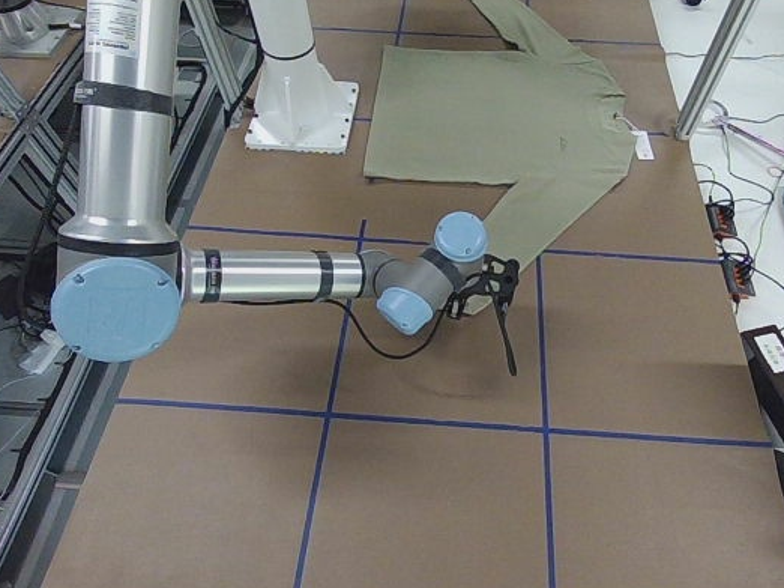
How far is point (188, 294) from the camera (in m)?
0.745
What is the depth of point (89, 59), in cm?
55.4
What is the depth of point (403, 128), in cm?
145.6
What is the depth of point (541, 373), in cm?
106.7
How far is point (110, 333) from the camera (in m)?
0.568
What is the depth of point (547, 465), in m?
0.972
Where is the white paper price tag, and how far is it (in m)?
(643, 148), 1.419 m
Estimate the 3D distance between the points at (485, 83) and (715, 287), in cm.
81.7
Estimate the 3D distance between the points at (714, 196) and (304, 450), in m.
1.184
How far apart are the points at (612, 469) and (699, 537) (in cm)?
16.3
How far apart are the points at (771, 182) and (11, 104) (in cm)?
206.1
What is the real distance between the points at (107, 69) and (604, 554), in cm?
95.4
